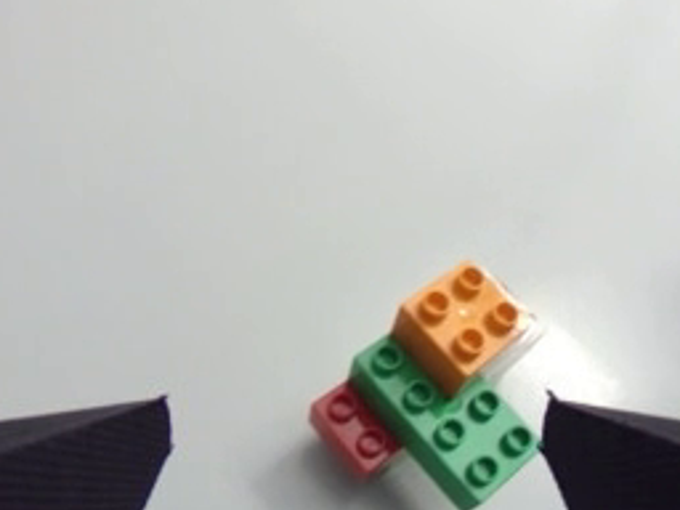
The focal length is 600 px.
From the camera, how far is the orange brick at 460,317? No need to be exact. Approximately 19 centimeters.
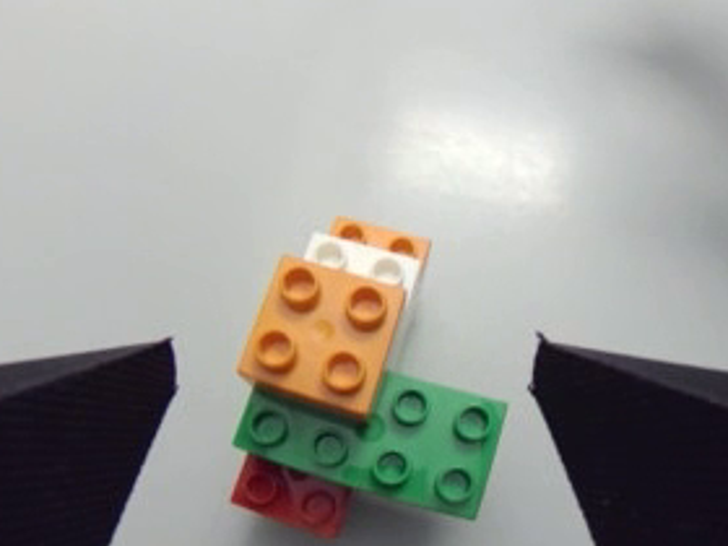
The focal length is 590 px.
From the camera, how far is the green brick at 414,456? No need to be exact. Approximately 13 centimeters.
